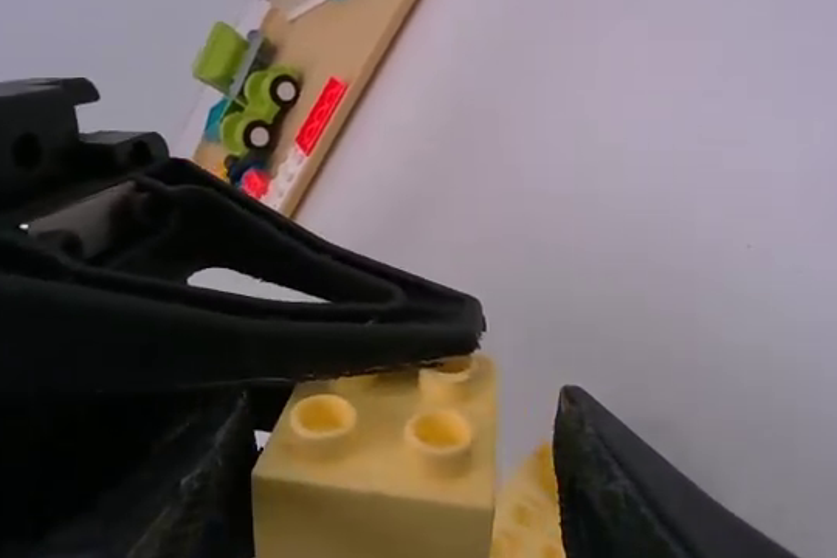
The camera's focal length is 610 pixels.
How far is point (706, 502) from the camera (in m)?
0.060
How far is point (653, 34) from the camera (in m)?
0.292
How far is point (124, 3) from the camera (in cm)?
72.7
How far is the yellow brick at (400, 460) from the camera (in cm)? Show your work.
True span: about 3.2 cm
Edges: (259, 460), (493, 460)
Span in the image = 493 - 259 = 234 px
Distance = focal length * true span / span in the image = 610 * 3.2 / 234 = 8.3 cm
